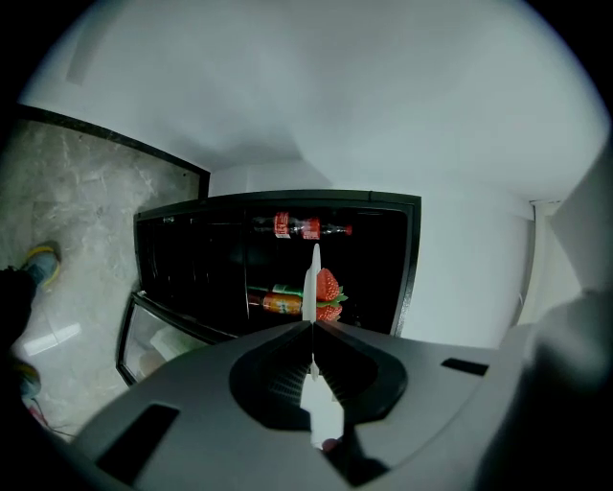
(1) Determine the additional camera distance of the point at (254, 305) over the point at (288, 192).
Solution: About 4.8 inches further away.
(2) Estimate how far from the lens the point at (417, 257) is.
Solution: The camera is 10.1 inches from the point at (417, 257).
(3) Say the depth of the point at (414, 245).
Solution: 10.0 inches, roughly.
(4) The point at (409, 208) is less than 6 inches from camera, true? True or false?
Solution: false
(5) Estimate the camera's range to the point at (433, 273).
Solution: It's 26.9 inches away.
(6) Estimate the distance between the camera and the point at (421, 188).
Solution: Close to 24.7 inches.
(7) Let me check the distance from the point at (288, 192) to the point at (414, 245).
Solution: About 10.9 inches.
